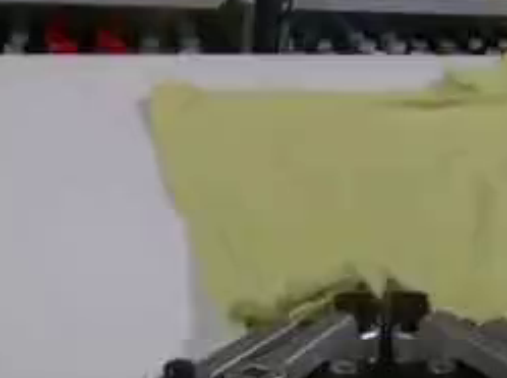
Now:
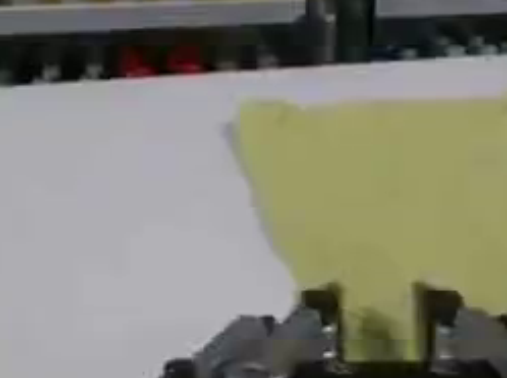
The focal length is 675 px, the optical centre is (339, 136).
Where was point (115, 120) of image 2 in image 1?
[43, 92]
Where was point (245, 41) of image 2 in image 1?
[169, 22]
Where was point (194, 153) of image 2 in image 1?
[112, 124]
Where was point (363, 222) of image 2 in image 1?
[248, 187]
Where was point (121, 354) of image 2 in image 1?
[45, 275]
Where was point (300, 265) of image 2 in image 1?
[193, 217]
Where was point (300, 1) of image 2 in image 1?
out of view
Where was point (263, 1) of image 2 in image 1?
out of view
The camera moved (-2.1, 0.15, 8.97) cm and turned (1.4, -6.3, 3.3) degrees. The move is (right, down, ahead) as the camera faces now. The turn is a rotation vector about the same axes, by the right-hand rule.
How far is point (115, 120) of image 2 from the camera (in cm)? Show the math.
In image 1: (43, 92)
Lens distortion: small
Corrected for the turn = (43, 92) rotated by (-1.4, 6.3, -3.3) degrees = (126, 124)
Parallax in x = 126 − 115 = 11 px
Pixels from centre = 126 − 339 = -213 px
Depth = (focal length × move right − pixels from centre × move ahead) / parallax = (675 × (-2.1) − (-213) × 8.97) / 11 = (-1417.5 − (-1910.61)) / 11 = 493.11 / 11 = 44.8 cm
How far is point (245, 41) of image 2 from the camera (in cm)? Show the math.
In image 1: (169, 22)
Lens distortion: small
Corrected for the turn = (169, 22) rotated by (-1.4, 6.3, -3.3) degrees = (241, 49)
Parallax in y = 49 − 41 = 8 px, too small to triangulate
Depth ≈ 124.8 cm
